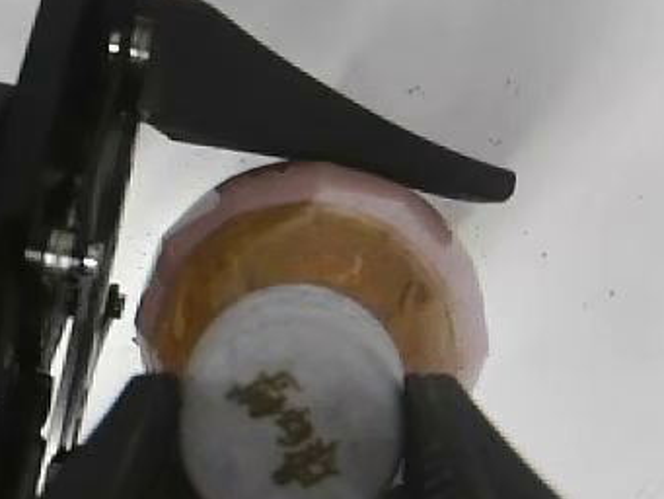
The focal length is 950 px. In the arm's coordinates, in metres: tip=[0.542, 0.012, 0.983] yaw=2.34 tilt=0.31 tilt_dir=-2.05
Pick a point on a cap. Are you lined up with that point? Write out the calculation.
Cap: pixel (291, 422)
Going straight down, the gripper lands at: (295, 452)
Offset right in the picture ≈ 0.001 m
Offset up in the picture ≈ 0.010 m
Picture right, in the arm's axes = (cos(yaw), sin(yaw)) = (cos(2.34), sin(2.34)) = (-0.696, 0.718)
Picture up, in the arm's axes = (-sin(yaw), cos(yaw)) = (-0.718, -0.696)
Move = offset right × picture right + offset up × picture up = 0.001 × (-0.696, 0.718) + 0.010 × (-0.718, -0.696) = (-0.008, -0.006) m
New position = tip + move = (0.542, 0.012) + (-0.008, -0.006) = (0.534, 0.006) m
Length of the move = √((-0.008)² + (-0.006)²) = 0.010 m
Lined up (within 0.02 m)? 0.010 < 0.02, so yes
